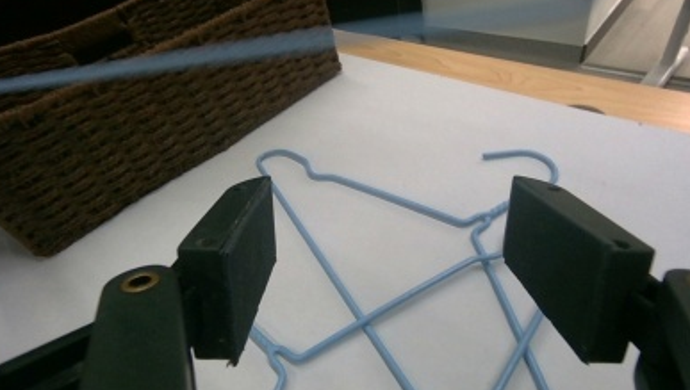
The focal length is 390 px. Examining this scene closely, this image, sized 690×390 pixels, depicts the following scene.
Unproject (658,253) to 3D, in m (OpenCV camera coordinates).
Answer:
(0.197, 0.037, 0.238)

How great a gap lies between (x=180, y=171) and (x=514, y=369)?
1.120ft

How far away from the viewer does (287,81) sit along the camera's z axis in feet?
1.44

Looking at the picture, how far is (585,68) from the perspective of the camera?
5.017 ft

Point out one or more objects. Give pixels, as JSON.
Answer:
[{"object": "flat hangers", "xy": [359, 319]}]

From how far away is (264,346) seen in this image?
248mm

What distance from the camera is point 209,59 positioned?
0.37 meters

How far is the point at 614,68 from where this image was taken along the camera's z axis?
1.49 m

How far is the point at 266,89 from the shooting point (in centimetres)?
42.5

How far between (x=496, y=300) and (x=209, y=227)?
210 millimetres

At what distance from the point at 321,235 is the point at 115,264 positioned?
0.583ft

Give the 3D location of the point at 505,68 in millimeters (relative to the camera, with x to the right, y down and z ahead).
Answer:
(198, -156, 467)

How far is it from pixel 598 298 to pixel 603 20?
6.670 ft

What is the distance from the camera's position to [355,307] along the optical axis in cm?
25.4

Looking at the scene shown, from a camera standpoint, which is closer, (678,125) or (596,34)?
(678,125)

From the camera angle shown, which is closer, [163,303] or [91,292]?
[163,303]

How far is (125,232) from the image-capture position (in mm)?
354

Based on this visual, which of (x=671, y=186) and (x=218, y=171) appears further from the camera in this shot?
(x=218, y=171)
